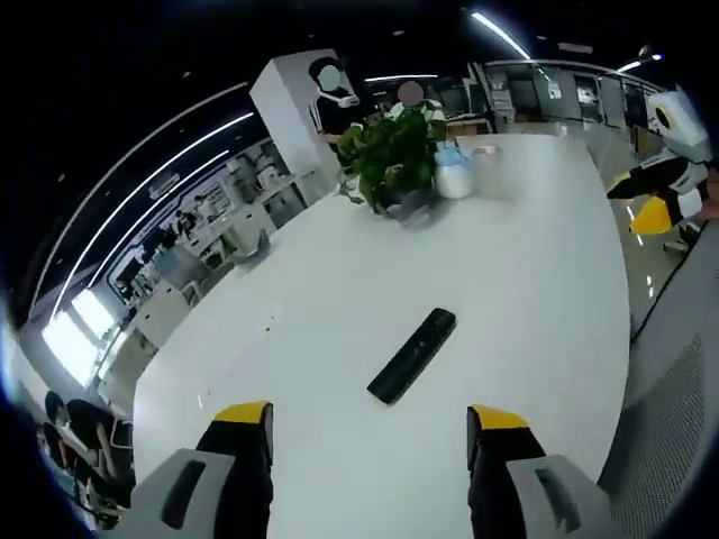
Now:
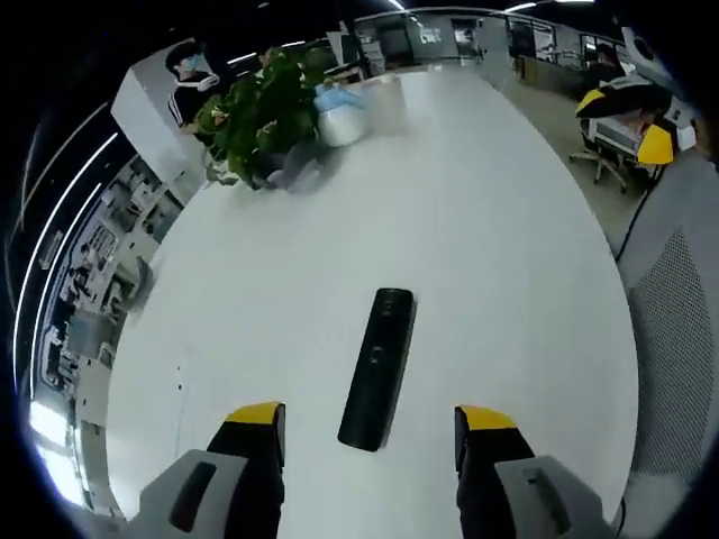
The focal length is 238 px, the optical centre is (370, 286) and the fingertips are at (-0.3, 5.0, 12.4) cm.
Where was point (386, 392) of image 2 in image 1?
[413, 369]
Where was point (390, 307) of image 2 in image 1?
[441, 320]
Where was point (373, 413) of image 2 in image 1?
[399, 379]
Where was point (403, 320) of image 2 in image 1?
[443, 332]
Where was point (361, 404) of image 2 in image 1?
[394, 371]
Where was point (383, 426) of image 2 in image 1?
[402, 387]
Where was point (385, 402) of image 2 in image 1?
[410, 374]
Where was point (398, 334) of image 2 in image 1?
[436, 339]
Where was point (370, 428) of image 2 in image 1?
[393, 387]
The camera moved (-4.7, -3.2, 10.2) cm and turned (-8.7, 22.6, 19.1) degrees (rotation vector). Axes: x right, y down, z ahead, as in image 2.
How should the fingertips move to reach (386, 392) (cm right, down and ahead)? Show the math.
Same point in image 1: (413, 369)
Lens distortion: small
Corrected for the turn = (413, 369) rotated by (8.7, -22.6, -19.1) degrees = (338, 327)
Disparity in y = 327 − 392 = -65 px
Pixels from centre = 327 − 286 = 41 px
Depth = (focal length × move down − pixels from centre × move ahead) ÷ disparity = (238 × (-3.2) − 41 × 10.2) ÷ (-65) = (-761.6 − 418.2) ÷ (-65) = -1179.8 ÷ (-65) = 18.2 cm
Right of the camera ≈ 1.3 cm
Down from the camera ≈ 8.8 cm
From the fingertips = (right, down, depth) − fingertips = (1.3, 8.8, 18.2) − (-0.3, 5.0, 12.4) = (1.6, 3.8, 5.8) cm
Between the fingers? no
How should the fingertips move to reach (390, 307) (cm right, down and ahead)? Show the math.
Same point in image 1: (441, 320)
Lens distortion: too large to triangulate
Depth ≈ 21.7 cm
Right of the camera = (x − centre x) × depth ÷ focal length = (390 − 370) × 21.7 ÷ 238 = 1.8 cm
Down from the camera = (y − centre y) × depth ÷ focal length = (307 − 286) × 21.7 ÷ 238 = 1.9 cm
From the fingertips = (right, down, depth) − fingertips = (1.8, 1.9, 21.7) − (-0.3, 5.0, 12.4) = (2.1, -3.1, 9.3) cm
Between the fingers? no
